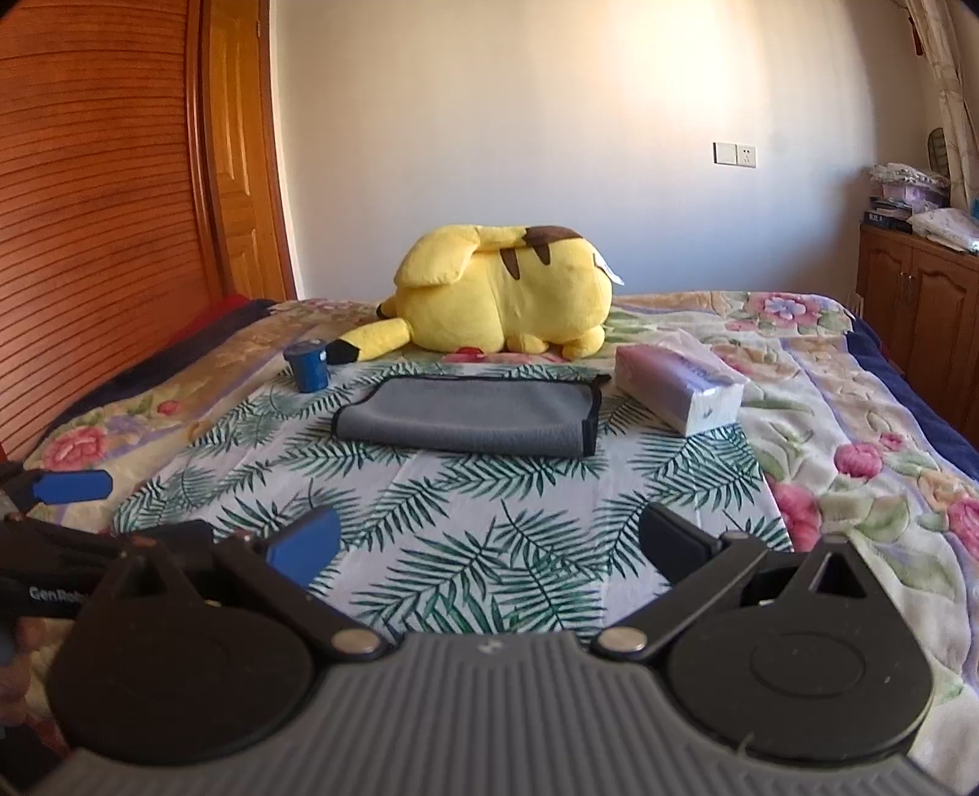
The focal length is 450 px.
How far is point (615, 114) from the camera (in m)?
1.387
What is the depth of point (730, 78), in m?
1.189
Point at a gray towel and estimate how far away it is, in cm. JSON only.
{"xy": [440, 413], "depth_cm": 53.0}
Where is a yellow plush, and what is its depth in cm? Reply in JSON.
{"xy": [487, 288], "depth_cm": 74.7}
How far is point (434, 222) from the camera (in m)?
1.745
